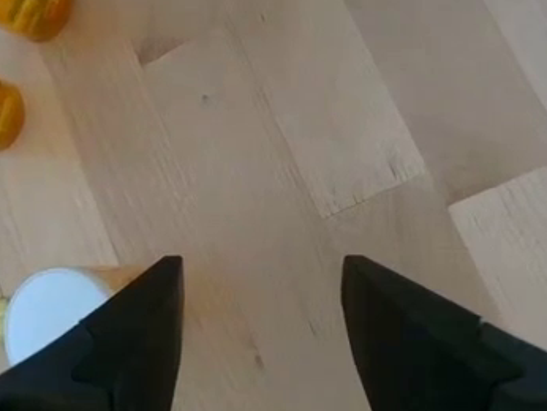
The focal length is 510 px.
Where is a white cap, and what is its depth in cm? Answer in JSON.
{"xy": [62, 294], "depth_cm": 17.0}
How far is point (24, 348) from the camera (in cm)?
17.3
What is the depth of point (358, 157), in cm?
21.1
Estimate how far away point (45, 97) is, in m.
0.258
